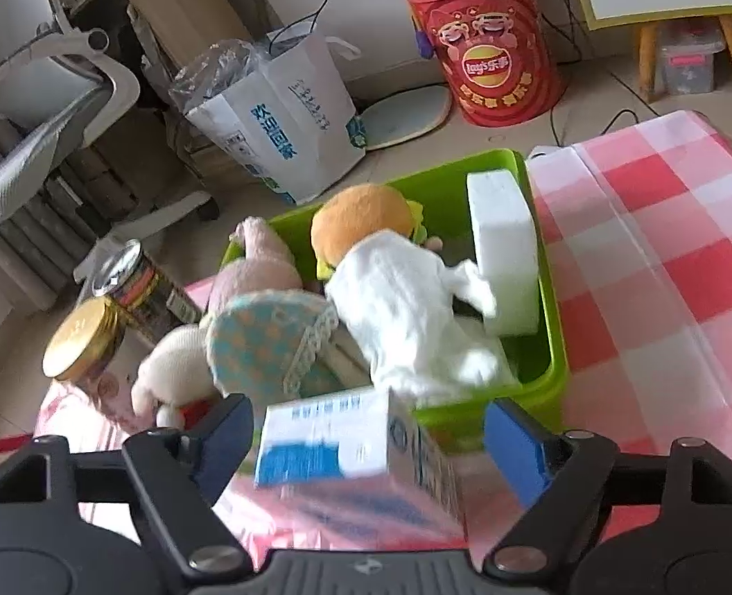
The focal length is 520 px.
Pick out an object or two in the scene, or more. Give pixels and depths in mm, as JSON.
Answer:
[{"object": "green bin", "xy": [554, 351], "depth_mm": 230}, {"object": "white foam block", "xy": [502, 248], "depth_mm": 255}, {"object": "orange burger plush", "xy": [363, 216], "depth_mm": 328}, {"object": "blue-and-white carton", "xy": [355, 449], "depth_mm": 200}, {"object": "paper bag", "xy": [288, 116], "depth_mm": 1070}, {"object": "white cloth", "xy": [404, 310], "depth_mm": 265}]

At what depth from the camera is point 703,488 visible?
72mm

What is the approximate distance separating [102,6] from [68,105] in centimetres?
26.4

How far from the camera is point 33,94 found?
3.507 ft

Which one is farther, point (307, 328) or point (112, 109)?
point (112, 109)

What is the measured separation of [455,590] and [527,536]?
0.049 ft

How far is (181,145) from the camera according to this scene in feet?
4.48

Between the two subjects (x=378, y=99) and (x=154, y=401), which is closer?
(x=154, y=401)

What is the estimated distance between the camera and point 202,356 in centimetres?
30.5

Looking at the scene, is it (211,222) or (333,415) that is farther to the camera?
(211,222)

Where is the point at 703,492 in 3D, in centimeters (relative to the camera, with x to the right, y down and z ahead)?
(5.9, 3.5, 7.2)

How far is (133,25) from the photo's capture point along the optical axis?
3.308 feet

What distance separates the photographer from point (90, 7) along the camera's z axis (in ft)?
3.32

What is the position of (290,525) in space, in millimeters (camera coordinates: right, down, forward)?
(-48, 145, 304)

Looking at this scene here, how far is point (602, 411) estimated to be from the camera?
0.26 meters

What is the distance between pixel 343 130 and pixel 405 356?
997 millimetres

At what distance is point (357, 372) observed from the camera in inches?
11.41

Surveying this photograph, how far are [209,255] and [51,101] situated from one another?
0.59 m
